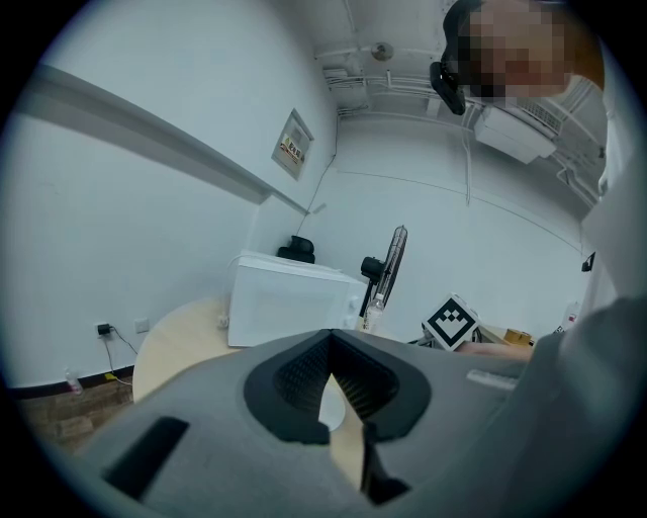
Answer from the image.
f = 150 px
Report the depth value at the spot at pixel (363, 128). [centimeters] Depth: 174.3cm.
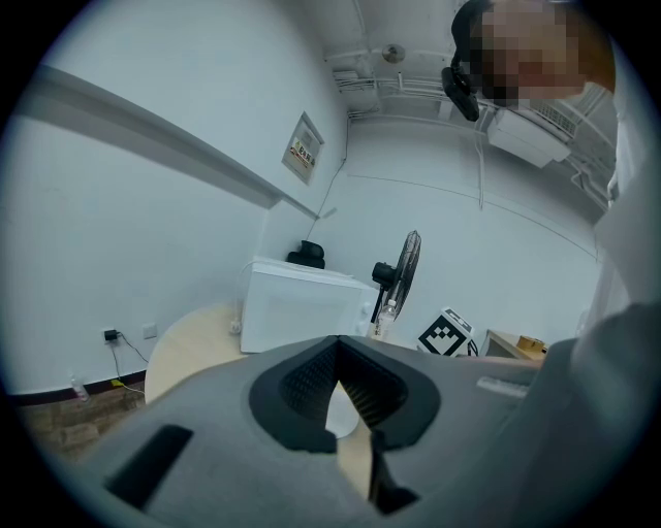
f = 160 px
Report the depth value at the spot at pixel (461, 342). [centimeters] Depth: 16.4cm.
